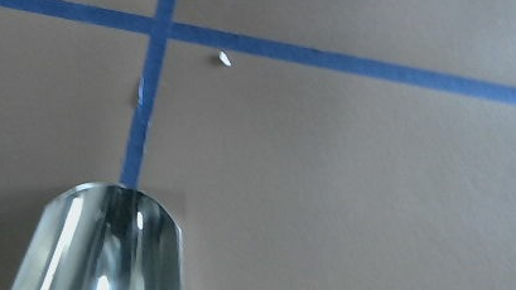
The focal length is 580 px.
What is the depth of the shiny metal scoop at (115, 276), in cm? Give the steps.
Real span ≈ 8.3 cm
Edge pixels: (17, 276), (181, 276)
Span in the image = 181 - 17 = 164 px
Depth = focal length * real span / span in the image = 580 * 8.3 / 164 = 29.4 cm
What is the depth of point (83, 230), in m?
0.30
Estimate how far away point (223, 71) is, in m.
0.32
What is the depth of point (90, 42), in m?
0.32
